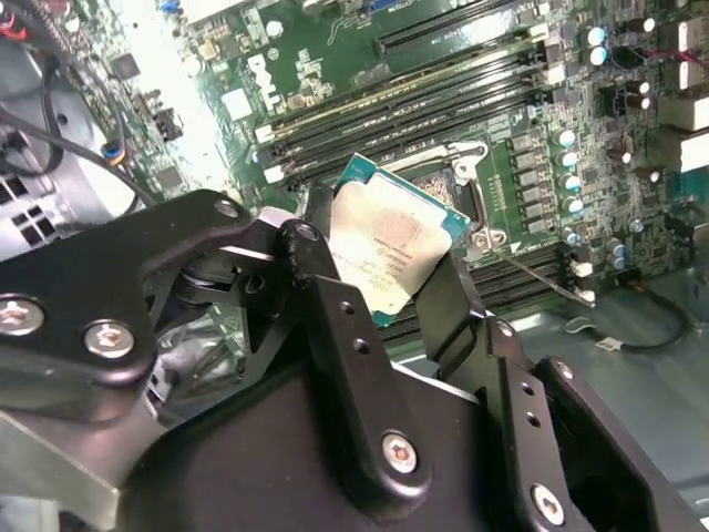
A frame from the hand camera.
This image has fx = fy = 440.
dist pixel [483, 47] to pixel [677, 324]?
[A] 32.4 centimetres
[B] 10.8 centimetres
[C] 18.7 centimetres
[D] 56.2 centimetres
[C] 18.7 centimetres
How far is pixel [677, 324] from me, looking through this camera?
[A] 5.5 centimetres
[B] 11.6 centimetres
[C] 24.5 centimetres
[C] 24.5 centimetres
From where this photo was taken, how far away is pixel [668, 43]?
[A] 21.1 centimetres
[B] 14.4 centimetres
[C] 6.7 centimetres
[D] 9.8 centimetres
[A] 21.1 centimetres
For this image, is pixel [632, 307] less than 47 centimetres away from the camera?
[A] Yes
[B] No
[A] Yes
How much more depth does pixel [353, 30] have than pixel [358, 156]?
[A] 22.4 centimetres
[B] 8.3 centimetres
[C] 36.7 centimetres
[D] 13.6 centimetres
[B] 8.3 centimetres
